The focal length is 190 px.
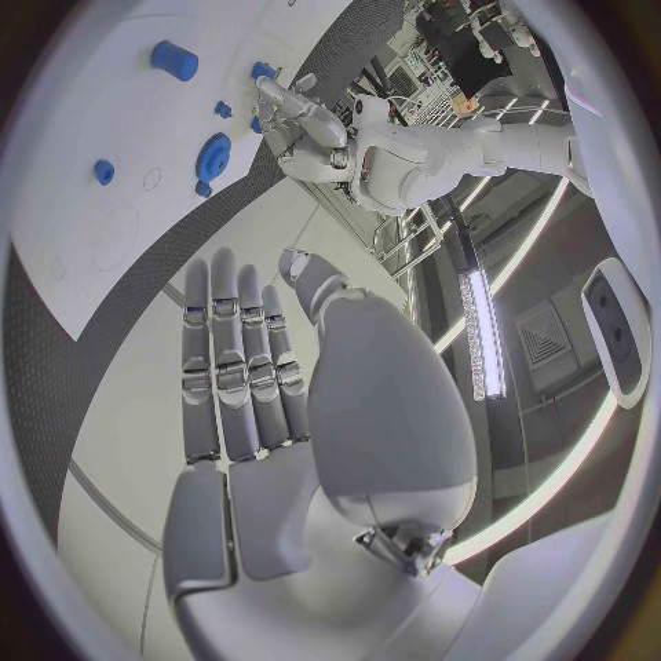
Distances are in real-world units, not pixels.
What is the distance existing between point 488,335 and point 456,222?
1.236ft

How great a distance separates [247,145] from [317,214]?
1087mm

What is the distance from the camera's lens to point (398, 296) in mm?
1401

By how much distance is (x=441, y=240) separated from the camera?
119.3cm

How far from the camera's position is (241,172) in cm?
33.4

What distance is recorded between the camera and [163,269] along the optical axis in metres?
0.274

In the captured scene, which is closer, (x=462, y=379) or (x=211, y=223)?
(x=211, y=223)

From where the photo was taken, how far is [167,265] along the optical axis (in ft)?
0.927

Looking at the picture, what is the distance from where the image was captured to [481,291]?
1.736ft

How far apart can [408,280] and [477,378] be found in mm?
2230

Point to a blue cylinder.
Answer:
(176,58)

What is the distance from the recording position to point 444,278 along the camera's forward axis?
2.456 m

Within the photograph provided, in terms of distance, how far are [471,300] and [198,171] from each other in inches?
31.72

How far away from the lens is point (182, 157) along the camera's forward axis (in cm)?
15.0

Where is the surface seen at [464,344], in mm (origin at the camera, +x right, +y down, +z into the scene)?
(1809, 149, 1994)

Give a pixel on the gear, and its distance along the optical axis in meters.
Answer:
(214,154), 0.191 meters

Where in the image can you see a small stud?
[105,171]

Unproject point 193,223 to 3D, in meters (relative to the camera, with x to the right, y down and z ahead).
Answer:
(-0.263, -0.172, 0.297)

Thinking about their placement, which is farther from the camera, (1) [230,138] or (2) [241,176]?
(2) [241,176]
